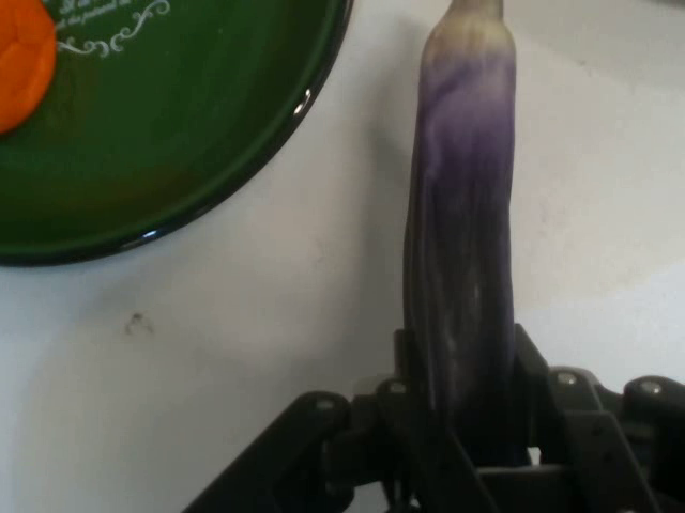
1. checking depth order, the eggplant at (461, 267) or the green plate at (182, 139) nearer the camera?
the eggplant
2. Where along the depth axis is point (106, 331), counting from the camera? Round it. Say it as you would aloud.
twenty-four centimetres
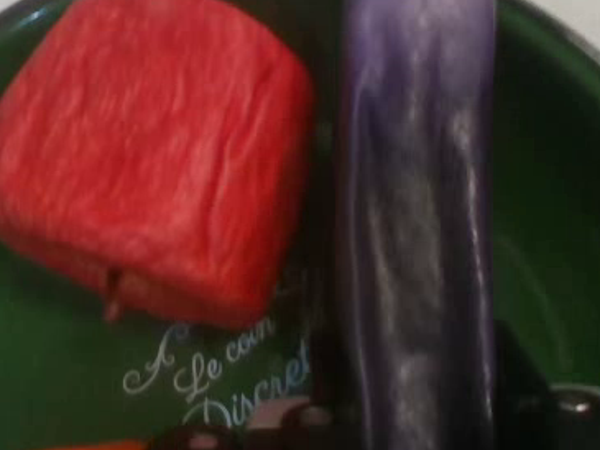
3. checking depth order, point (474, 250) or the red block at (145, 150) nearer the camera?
point (474, 250)
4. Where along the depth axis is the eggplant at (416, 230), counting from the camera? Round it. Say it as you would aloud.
sixteen centimetres
